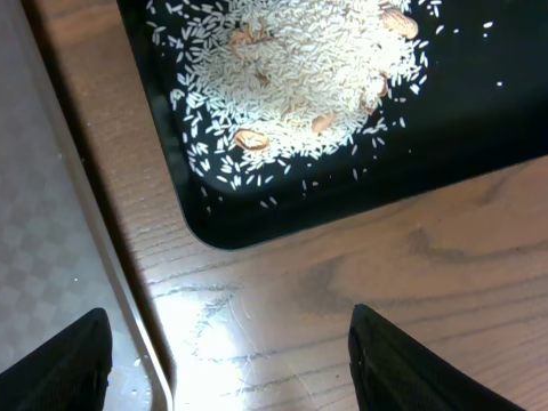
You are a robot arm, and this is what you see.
Would moving the gripper 96 mm in its pointing direction leave it still before the rice located at <306, 80>?
Yes.
Along the gripper's axis, how far is the black tray located at <238, 233> ahead of the jaws? Report lengths in millimetres.
127 mm.
gripper to the rice located at <306, 80>: go left or go right?
Right.
Before grasping, in my camera's picture, do I need to go up or down to point straight at the rice located at <306, 80>?
Up.
what sideways move puts the gripper in line with the black tray located at <238, 233>? Report lengths in millimetres.
Right 9 mm.
